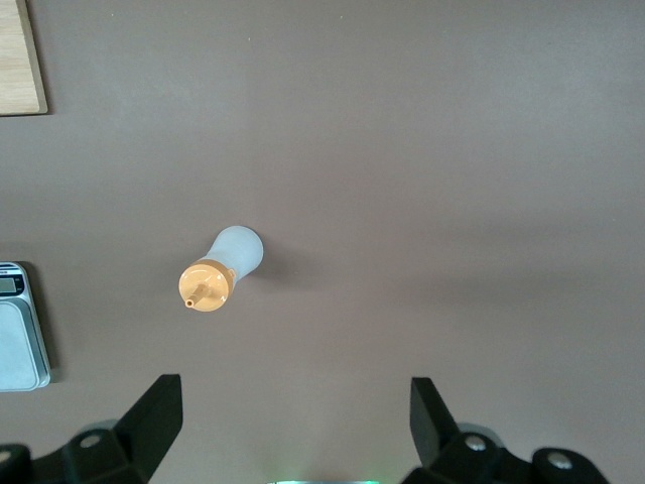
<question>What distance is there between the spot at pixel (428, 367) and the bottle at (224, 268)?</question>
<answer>Around 14.4 inches</answer>
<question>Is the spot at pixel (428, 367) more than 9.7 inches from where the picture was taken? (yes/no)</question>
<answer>Yes</answer>
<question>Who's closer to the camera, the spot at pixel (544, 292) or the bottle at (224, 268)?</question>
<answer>The bottle at (224, 268)</answer>
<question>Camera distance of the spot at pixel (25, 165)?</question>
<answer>Around 21.2 inches</answer>
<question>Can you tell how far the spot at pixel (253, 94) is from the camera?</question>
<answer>Around 20.0 inches</answer>
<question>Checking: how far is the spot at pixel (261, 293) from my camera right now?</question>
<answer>Around 22.7 inches</answer>
